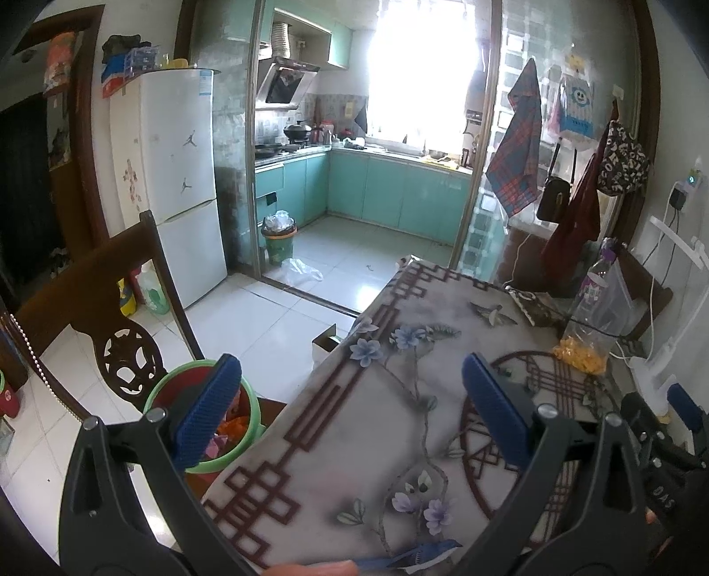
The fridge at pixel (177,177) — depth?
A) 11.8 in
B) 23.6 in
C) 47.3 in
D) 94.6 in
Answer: C
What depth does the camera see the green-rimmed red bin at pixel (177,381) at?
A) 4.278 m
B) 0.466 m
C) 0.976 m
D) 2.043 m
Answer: B
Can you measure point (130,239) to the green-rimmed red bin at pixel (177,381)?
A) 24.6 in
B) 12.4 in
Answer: B
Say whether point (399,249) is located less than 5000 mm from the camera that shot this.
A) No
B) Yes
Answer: B
